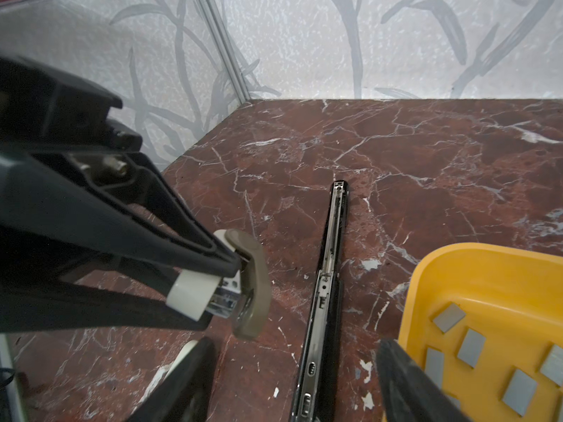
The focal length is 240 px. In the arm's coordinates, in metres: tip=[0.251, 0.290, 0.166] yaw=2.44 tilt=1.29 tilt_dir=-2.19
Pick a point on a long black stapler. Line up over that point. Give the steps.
Long black stapler: at (324, 292)
Where the gripper would land: (345, 415)
Offset right in the picture ≈ -0.003 m
Offset up in the picture ≈ 0.090 m
Picture right, in the arm's axes = (cos(yaw), sin(yaw)) = (cos(2.44), sin(2.44)) = (-0.764, 0.645)
Picture up, in the arm's axes = (-sin(yaw), cos(yaw)) = (-0.645, -0.764)
Move = offset right × picture right + offset up × picture up = -0.003 × (-0.764, 0.645) + 0.090 × (-0.645, -0.764) = (-0.056, -0.071) m
New position = tip + move = (0.251, 0.290) + (-0.056, -0.071) = (0.195, 0.219) m
Distance to move = √((-0.056)² + (-0.071)²) = 0.090 m
Lined up to begin with (within 0.02 m)? 0.090 ≥ 0.02, so no
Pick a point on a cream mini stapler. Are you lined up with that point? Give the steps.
Cream mini stapler: at (216, 292)
Where the gripper would land: (345, 415)
Offset right in the picture ≈ -0.032 m
Offset up in the picture ≈ 0.022 m
Picture right, in the arm's axes = (cos(yaw), sin(yaw)) = (cos(2.44), sin(2.44)) = (-0.764, 0.645)
Picture up, in the arm's axes = (-sin(yaw), cos(yaw)) = (-0.645, -0.764)
Move = offset right × picture right + offset up × picture up = -0.032 × (-0.764, 0.645) + 0.022 × (-0.645, -0.764) = (0.010, -0.037) m
New position = tip + move = (0.251, 0.290) + (0.010, -0.037) = (0.261, 0.253) m
Distance to move = √(0.010² + (-0.037)²) = 0.038 m
Lined up (within 0.02 m)? 0.038 ≥ 0.02, so no
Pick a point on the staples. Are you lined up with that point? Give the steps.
Staples: at (471, 343)
Where the gripper would land: (345, 415)
Offset right in the picture ≈ 0.113 m
Offset up in the picture ≈ 0.038 m
Picture right, in the arm's axes = (cos(yaw), sin(yaw)) = (cos(2.44), sin(2.44)) = (-0.764, 0.645)
Picture up, in the arm's axes = (-sin(yaw), cos(yaw)) = (-0.645, -0.764)
Move = offset right × picture right + offset up × picture up = 0.113 × (-0.764, 0.645) + 0.038 × (-0.645, -0.764) = (-0.111, 0.044) m
New position = tip + move = (0.251, 0.290) + (-0.111, 0.044) = (0.140, 0.334) m
Distance to move = √((-0.111)² + 0.044²) = 0.119 m
Lined up (within 0.02 m)? 0.119 ≥ 0.02, so no
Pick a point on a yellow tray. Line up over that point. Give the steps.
Yellow tray: at (512, 256)
Where the gripper would land: (345, 415)
Offset right in the picture ≈ 0.150 m
Offset up in the picture ≈ 0.075 m
Picture right, in the arm's axes = (cos(yaw), sin(yaw)) = (cos(2.44), sin(2.44)) = (-0.764, 0.645)
Picture up, in the arm's axes = (-sin(yaw), cos(yaw)) = (-0.645, -0.764)
Move = offset right × picture right + offset up × picture up = 0.150 × (-0.764, 0.645) + 0.075 × (-0.645, -0.764) = (-0.163, 0.039) m
New position = tip + move = (0.251, 0.290) + (-0.163, 0.039) = (0.088, 0.329) m
Distance to move = √((-0.163)² + 0.039²) = 0.168 m
Lined up to begin with (within 0.02 m)? 0.168 ≥ 0.02, so no
